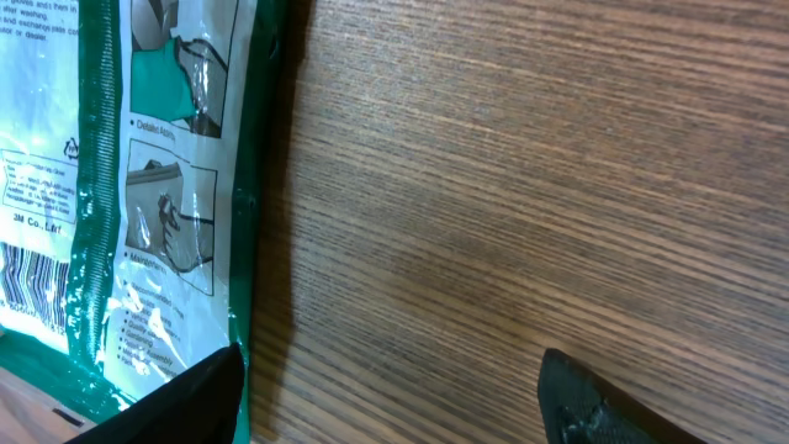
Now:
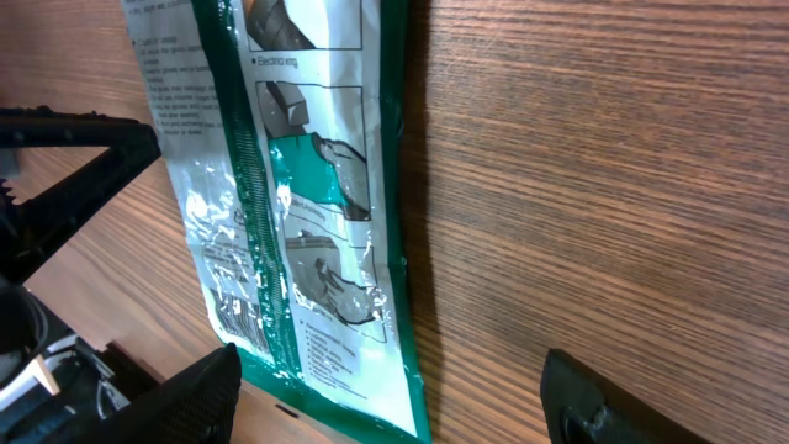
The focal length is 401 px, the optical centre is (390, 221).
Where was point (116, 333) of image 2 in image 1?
out of view
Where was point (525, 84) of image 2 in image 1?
[775, 152]
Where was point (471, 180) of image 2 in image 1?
[660, 260]
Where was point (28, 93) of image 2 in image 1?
out of view
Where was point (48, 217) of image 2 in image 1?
out of view
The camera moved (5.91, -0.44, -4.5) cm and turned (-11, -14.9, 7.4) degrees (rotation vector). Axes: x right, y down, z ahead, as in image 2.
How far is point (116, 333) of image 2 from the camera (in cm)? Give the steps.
Match in image 1: out of view, so can't triangulate
Estimated depth: about 40.6 cm
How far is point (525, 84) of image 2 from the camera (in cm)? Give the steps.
Match in image 1: (775, 152)
Lens distortion: small
Corrected for the turn = (775, 152) rotated by (11, 14.9, -7.4) degrees = (1078, -64)
Disparity in x = 1078 - 525 = 553 px
Pixels from centre = 1078 - 390 = 688 px
Depth = (focal length * move right - pixels from centre * move ahead) / disparity = (401 * 5.91 - 688 * (-4.5)) / 553 = (2369.91 - (-3096)) / 553 = 5465.91 / 553 = 9.9 cm
